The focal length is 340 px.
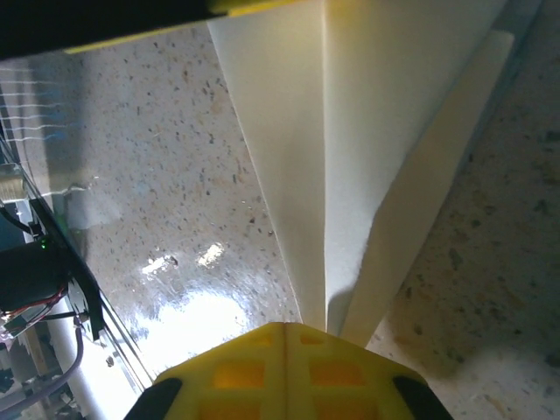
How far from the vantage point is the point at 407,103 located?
6.8cm

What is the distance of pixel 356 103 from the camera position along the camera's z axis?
76 millimetres

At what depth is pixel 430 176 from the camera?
0.230ft

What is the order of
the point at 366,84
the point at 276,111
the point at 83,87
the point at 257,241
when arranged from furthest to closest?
the point at 83,87 > the point at 257,241 > the point at 276,111 > the point at 366,84

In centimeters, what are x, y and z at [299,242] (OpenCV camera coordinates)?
(0.6, 0.9, 10.3)

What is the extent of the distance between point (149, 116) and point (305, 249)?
0.320 ft

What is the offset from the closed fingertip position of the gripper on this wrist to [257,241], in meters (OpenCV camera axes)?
(-0.009, -0.025, 0.023)

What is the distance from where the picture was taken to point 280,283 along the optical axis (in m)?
0.113

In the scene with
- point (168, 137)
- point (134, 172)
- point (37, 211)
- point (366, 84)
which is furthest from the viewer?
point (37, 211)

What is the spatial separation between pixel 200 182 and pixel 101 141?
0.108 meters

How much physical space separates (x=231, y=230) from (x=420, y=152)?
0.076m

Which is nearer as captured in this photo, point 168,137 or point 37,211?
point 168,137

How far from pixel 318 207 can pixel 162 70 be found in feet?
0.287

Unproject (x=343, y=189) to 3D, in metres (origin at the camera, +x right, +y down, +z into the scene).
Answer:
(0.015, -0.006, 0.085)

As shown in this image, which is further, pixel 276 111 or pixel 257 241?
pixel 257 241

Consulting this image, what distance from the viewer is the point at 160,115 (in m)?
0.143

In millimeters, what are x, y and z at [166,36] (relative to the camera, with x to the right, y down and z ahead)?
(-42, -65, 124)

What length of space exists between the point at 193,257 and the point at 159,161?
0.151 ft

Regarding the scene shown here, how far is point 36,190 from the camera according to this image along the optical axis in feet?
1.392

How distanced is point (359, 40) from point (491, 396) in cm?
8.0

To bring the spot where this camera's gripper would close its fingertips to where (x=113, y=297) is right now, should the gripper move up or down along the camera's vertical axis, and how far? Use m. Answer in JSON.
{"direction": "down", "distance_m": 0.034}

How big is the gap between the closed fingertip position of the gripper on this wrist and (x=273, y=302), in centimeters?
2.6

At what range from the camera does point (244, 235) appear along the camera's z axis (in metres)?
0.121

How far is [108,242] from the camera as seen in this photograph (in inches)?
9.70

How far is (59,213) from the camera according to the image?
1.159 ft

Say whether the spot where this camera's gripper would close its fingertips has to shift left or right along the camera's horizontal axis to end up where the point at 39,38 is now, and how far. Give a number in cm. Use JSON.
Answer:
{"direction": "left", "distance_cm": 3.1}

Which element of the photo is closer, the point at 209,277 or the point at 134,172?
the point at 209,277
